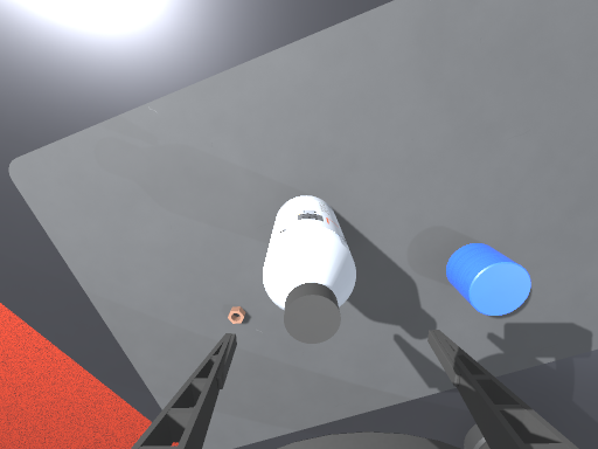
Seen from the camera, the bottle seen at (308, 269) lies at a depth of 178 millimeters.
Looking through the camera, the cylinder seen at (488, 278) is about 276 millimeters away.
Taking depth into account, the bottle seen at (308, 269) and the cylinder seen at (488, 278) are 194 millimeters apart.
